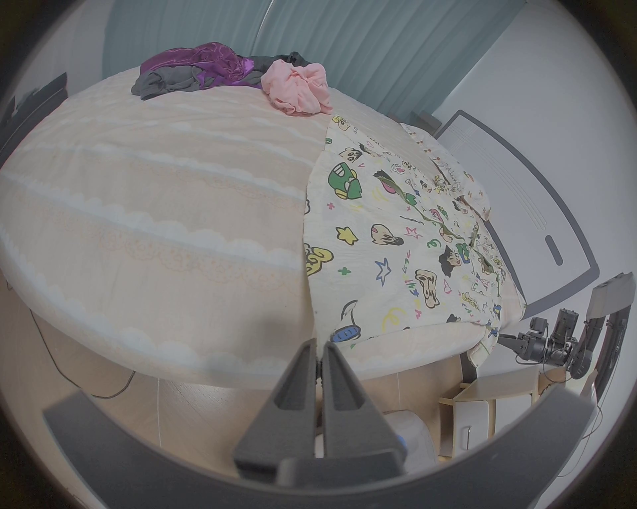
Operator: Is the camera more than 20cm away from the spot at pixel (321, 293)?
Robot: no
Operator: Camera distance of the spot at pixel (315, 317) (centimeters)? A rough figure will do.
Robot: I'd estimate 11cm.
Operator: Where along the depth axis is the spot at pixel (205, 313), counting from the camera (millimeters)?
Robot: Its depth is about 86mm.
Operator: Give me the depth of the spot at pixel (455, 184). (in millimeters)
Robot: That's 585mm.
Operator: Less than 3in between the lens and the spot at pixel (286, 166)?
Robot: no
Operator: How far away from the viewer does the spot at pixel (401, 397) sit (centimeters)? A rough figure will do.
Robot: It's about 51cm away.
